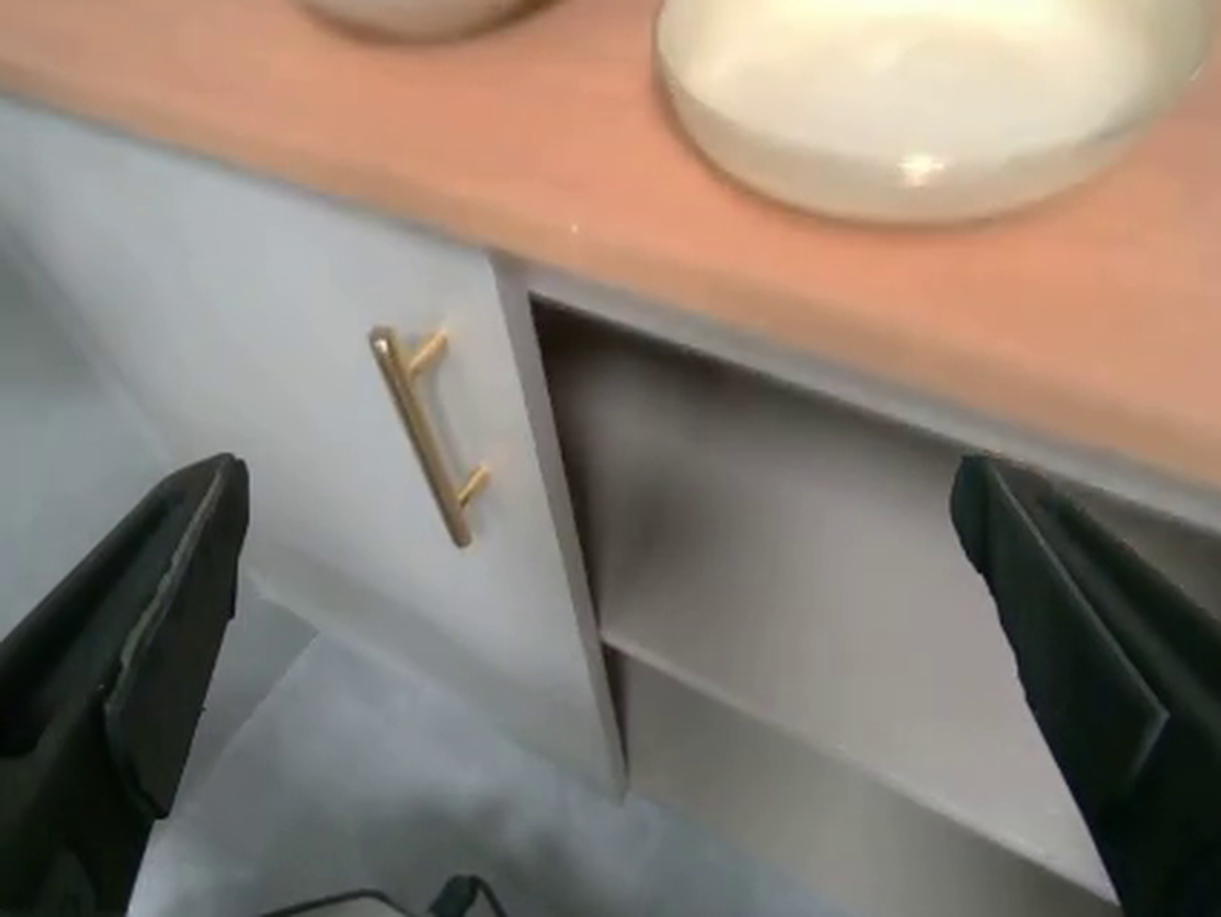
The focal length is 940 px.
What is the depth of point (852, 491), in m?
0.644
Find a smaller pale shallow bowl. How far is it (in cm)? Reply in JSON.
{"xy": [901, 104], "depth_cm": 28.8}
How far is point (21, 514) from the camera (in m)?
0.684
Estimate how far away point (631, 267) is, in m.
0.276
